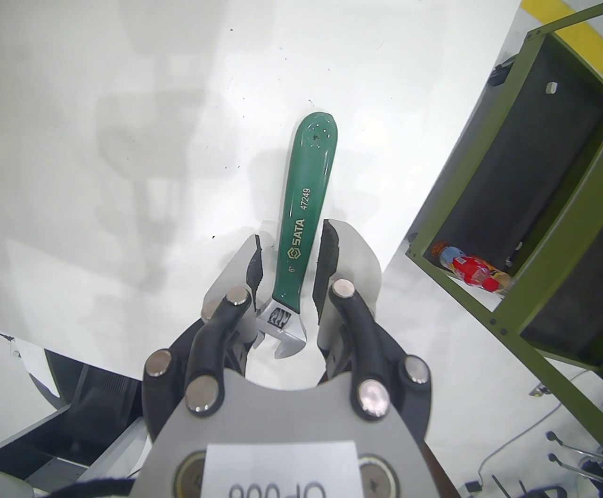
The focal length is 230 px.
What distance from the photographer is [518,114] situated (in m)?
0.519

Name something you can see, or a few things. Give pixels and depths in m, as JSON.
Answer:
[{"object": "red-labelled bottle", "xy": [474, 272], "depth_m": 0.535}, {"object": "green metal rack", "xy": [519, 197], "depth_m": 0.620}, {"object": "green-handled adjustable wrench", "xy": [305, 187], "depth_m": 0.113}]

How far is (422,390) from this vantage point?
61 mm

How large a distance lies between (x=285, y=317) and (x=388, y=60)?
0.152 m

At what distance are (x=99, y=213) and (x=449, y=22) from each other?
0.216 metres

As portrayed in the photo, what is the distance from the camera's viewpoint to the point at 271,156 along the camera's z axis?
121mm

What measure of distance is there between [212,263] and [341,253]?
0.088 m

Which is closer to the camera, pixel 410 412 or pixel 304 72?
pixel 410 412

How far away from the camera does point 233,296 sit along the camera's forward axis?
0.082 m

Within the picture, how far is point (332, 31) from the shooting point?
0.099m

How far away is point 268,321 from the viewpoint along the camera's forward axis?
146mm

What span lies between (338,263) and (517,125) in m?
0.799

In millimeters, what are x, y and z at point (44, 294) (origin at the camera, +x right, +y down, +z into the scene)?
(-181, 36, 158)

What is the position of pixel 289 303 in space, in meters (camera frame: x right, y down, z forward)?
(-0.001, 0.038, 0.143)

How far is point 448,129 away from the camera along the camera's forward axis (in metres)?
0.113

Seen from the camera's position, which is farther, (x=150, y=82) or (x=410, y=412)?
(x=150, y=82)

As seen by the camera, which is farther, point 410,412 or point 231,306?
point 231,306

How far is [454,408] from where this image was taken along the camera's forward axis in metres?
1.169
